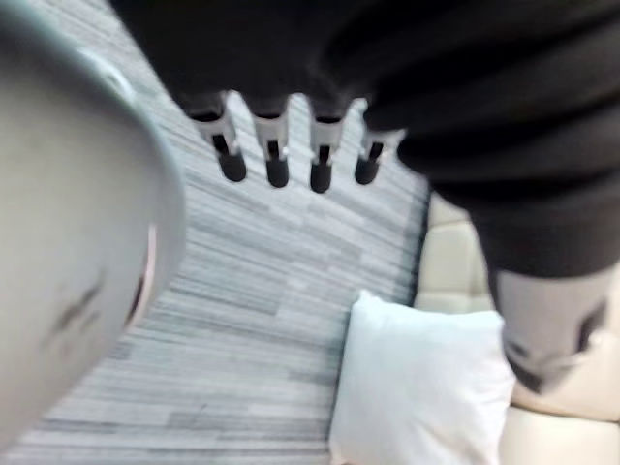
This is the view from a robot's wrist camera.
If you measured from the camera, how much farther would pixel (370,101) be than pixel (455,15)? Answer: 35 mm
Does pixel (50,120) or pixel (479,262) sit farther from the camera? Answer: Pixel (479,262)
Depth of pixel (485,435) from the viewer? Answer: 474 mm
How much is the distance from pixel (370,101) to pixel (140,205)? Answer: 116 mm
